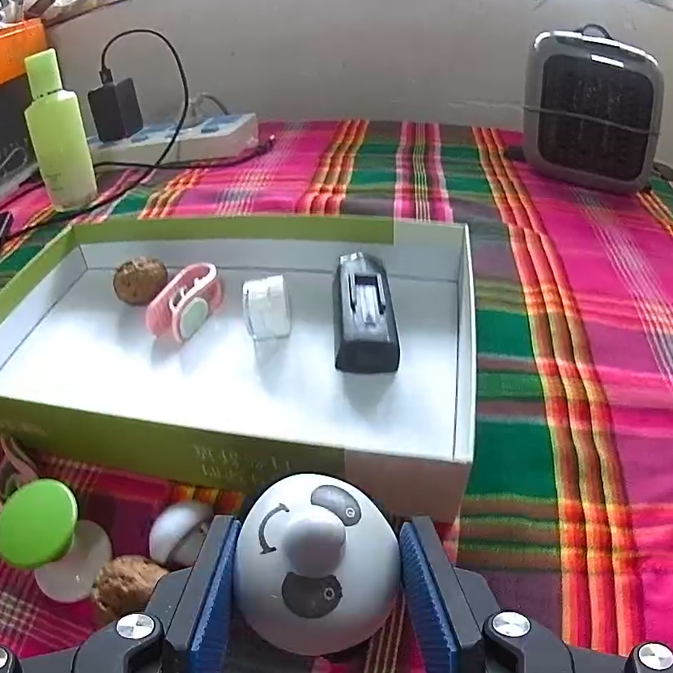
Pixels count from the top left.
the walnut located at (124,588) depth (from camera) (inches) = 5
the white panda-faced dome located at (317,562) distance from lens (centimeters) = 10
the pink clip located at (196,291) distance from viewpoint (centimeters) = 24
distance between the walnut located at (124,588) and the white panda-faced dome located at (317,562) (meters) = 0.06
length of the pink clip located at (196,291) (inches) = 2
